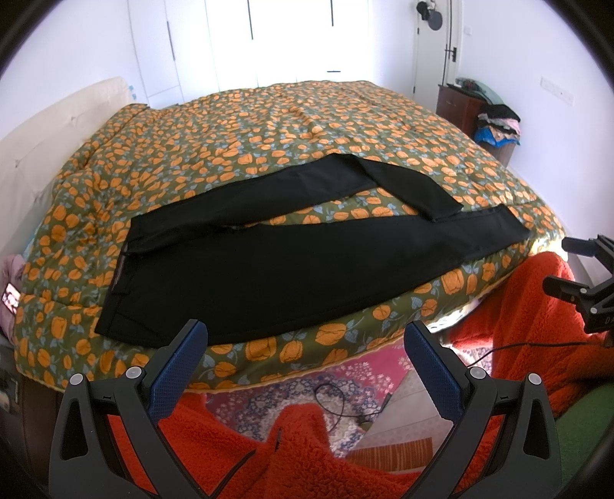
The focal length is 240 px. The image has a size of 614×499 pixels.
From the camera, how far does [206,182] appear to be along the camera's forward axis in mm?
604

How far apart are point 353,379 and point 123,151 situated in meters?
1.306

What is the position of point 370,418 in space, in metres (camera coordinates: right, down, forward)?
(0.204, 0.507, 0.578)

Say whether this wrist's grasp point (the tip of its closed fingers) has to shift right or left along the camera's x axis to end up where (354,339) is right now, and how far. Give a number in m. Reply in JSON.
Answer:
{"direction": "right", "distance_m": 0.068}

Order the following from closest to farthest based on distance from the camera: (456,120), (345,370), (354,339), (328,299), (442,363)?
(442,363) < (354,339) < (328,299) < (345,370) < (456,120)

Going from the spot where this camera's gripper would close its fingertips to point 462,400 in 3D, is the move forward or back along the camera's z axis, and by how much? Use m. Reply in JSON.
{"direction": "back", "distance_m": 0.076}

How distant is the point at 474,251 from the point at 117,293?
0.682 m

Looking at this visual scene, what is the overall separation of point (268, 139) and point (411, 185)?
0.503m

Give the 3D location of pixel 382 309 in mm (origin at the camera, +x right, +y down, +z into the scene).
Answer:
(112, 80, 316)

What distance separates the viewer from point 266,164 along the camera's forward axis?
64.1 cm

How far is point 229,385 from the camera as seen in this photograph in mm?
301

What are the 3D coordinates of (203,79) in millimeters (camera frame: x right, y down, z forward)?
(-975, -1707, 1702)

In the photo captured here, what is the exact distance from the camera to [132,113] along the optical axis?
3.288ft

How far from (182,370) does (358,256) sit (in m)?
0.344

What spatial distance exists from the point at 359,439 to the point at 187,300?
62.8 centimetres

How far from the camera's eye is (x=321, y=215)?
1.549 ft

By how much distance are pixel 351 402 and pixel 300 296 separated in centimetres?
50.3

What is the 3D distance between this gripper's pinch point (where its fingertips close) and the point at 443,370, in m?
0.081

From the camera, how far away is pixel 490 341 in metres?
0.402

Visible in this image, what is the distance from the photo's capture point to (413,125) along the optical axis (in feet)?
2.629

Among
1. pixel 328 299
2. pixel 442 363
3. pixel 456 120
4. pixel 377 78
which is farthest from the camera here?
pixel 377 78

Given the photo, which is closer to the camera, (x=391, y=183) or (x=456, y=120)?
(x=391, y=183)

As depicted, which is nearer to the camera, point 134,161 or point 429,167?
point 429,167

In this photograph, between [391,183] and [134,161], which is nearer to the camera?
[391,183]

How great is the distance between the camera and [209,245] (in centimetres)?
42.8

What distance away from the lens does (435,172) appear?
57.7 cm

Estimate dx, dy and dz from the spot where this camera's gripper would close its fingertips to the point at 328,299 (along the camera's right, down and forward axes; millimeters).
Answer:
(37, 32, 214)
